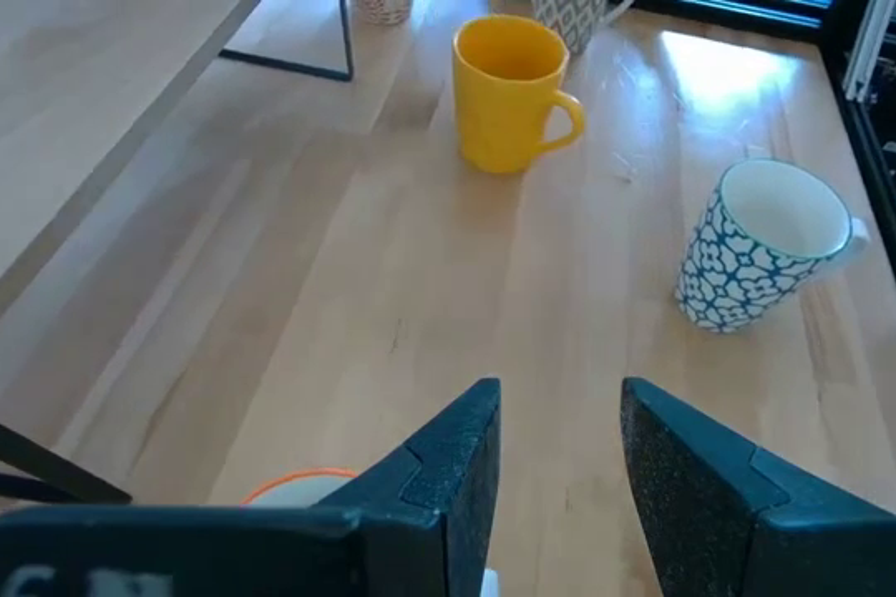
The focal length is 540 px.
1. depth of the handle near 564,100
Measure in centimetres. Leave out the unit.
42.3
2. How much up-down offset separates the handle near 564,100 from the TCP's approach line in the tool frame, in centimetres? Leave out the unit. Positive means down.
-6.3
3. What's the planar correction from the current tool axis to the yellow-patterned mug near 510,52, in centimetres? Leave out the unit. Use signs: + is right and down.
(-1.1, -10.1)
4. how far the blue-patterned cream mug near 734,271 from gripper fingers
Measure in centimetres. Leave out the unit.
26.7
